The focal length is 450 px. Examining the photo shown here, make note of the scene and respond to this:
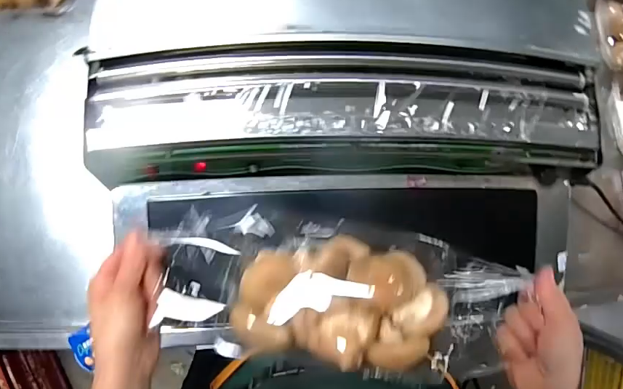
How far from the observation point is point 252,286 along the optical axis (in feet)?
1.082

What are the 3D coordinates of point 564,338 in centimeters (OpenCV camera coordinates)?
(20.1, 11.0, 30.1)

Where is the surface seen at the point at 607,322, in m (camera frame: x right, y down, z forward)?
(0.760, 0.311, 0.935)

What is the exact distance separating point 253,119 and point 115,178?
150mm

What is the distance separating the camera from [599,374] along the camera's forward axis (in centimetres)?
128.4

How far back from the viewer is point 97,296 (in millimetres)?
316

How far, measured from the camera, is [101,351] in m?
0.298

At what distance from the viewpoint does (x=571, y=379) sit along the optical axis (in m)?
0.288

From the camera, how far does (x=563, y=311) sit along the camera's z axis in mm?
318

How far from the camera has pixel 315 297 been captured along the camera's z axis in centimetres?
31.5

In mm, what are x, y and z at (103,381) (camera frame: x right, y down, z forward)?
(-164, 136, 295)

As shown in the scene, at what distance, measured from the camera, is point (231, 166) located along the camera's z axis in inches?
15.82

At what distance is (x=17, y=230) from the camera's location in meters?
0.526

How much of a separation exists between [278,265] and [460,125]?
19.4 cm
